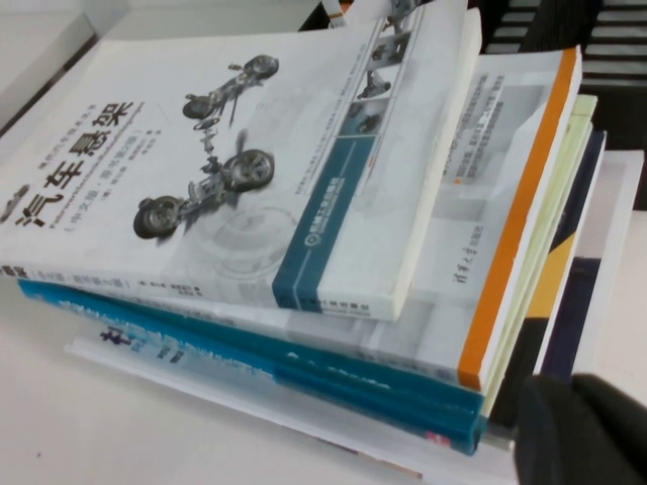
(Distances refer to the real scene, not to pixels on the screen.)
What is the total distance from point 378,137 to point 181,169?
0.11 m

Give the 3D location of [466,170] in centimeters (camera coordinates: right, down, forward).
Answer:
(6.8, -4.0, 28.6)

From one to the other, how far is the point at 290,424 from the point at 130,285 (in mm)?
107

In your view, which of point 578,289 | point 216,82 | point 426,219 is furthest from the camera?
point 216,82

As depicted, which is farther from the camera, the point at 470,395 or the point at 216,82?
the point at 216,82

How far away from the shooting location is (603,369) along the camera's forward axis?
0.33m

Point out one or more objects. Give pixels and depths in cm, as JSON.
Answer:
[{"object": "white suspension book", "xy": [234, 152], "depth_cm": 32.1}]

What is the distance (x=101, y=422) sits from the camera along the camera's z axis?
365 millimetres

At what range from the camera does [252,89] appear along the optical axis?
1.169 feet

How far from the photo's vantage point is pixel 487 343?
0.747ft

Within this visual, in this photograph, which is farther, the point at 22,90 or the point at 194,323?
the point at 22,90

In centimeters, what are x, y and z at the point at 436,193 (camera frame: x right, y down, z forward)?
(5.3, -2.9, 28.0)

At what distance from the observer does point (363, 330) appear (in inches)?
9.65

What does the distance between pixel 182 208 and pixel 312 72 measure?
0.368 feet

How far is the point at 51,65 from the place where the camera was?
72.8cm

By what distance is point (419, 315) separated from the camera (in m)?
0.24

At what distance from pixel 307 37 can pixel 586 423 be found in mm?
325

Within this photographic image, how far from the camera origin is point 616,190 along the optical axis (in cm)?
34.9
